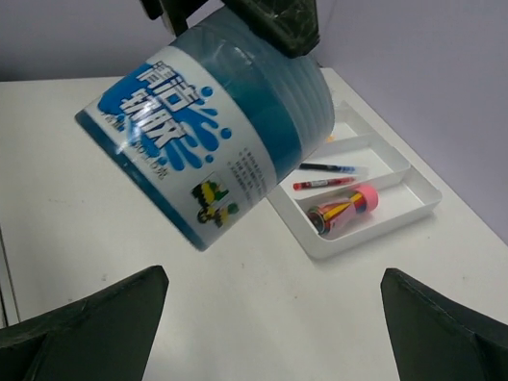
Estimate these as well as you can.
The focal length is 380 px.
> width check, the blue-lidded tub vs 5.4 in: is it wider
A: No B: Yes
A
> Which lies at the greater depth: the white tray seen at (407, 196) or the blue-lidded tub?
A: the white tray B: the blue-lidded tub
A
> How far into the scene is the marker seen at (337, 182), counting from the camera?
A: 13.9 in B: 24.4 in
B
